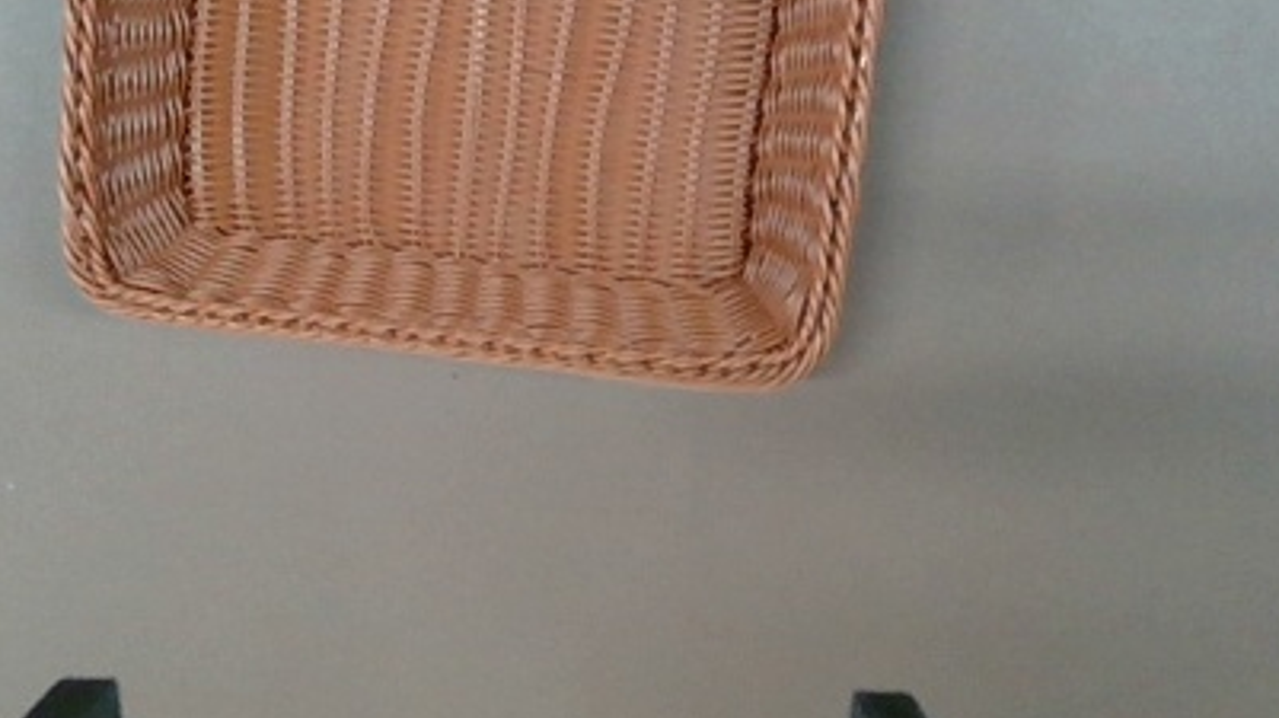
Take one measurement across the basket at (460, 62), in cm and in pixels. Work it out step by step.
Real span ≈ 34.4 cm
Edge pixels: (70, 22), (865, 110)
Span in the image = sqrt((865 - 70)^2 + (110 - 22)^2) = 800 px
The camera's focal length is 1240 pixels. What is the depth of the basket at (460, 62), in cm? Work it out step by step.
Distance from the camera = focal length * real span / span in the image = 1240 * 34.4 / 800 = 53.3 cm
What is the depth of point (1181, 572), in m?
0.607
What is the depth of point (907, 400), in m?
0.599
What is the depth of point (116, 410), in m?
0.613
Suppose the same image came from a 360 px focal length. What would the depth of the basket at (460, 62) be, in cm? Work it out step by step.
Distance from the camera = focal length * real span / span in the image = 360 * 34.4 / 800 = 15.5 cm
